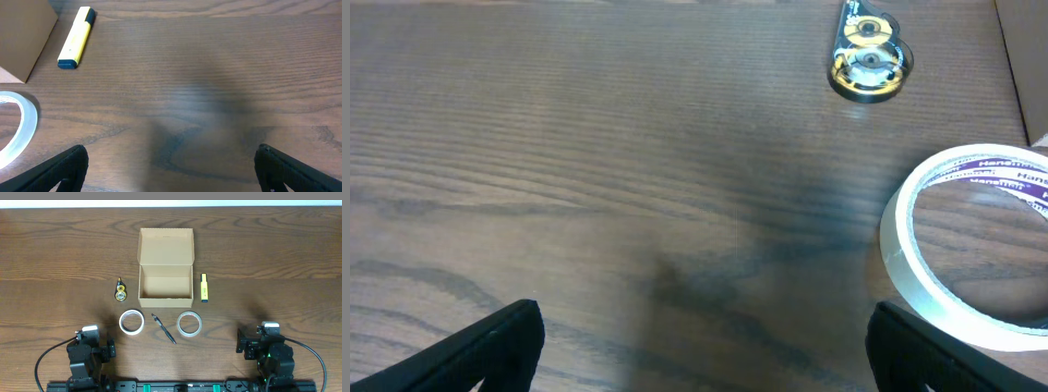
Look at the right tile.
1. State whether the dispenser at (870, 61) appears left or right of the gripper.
Right, as far as I can tell.
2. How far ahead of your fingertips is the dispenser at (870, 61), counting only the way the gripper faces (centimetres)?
That'd be 15.7 cm.
